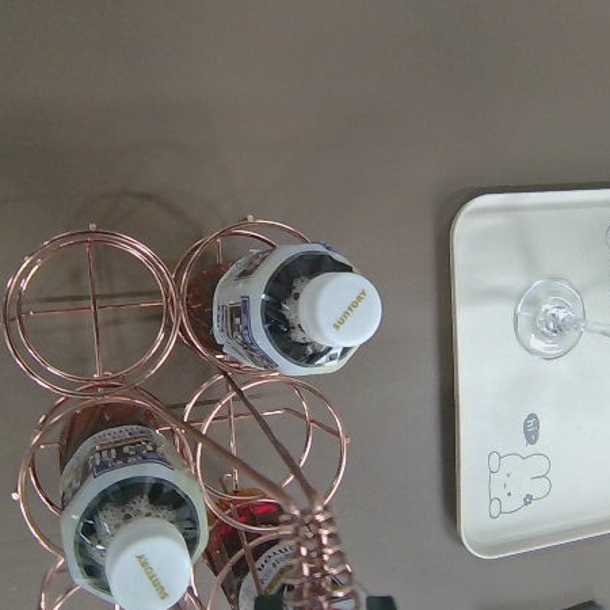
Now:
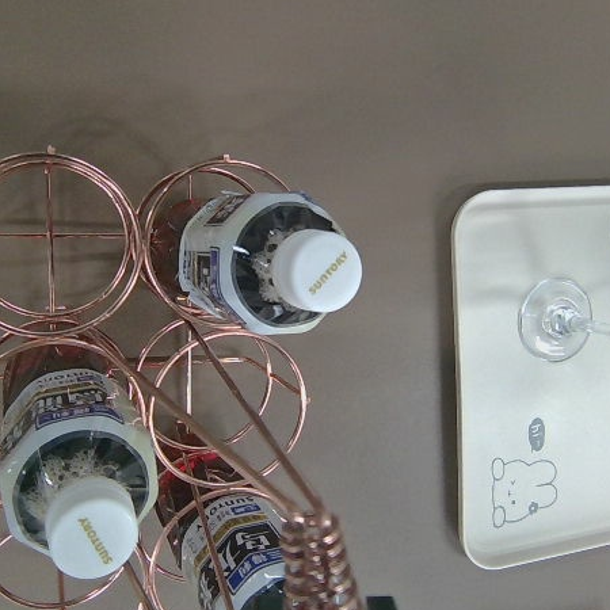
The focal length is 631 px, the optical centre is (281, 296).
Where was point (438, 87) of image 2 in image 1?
[437, 94]
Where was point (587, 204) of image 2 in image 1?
[581, 206]
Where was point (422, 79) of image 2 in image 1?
[421, 87]
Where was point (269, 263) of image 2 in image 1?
moved
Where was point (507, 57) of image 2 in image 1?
[504, 65]
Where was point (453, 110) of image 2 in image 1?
[451, 117]
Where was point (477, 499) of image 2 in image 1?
[475, 492]
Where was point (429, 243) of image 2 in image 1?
[428, 245]
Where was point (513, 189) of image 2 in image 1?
[509, 192]
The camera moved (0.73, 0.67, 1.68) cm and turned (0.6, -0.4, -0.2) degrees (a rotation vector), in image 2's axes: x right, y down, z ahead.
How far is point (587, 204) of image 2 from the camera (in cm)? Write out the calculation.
Match in image 1: (581, 206)
Lens distortion: small
With the camera's turn undone = (581, 206) rotated by (-0.6, 0.4, 0.2) degrees = (586, 213)
Parallax in y = 213 - 204 = 9 px, too small to triangulate
Depth ≈ 52.0 cm
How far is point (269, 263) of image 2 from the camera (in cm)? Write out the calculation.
Match in image 1: it moved, so can't triangulate
Depth ≈ 25.2 cm
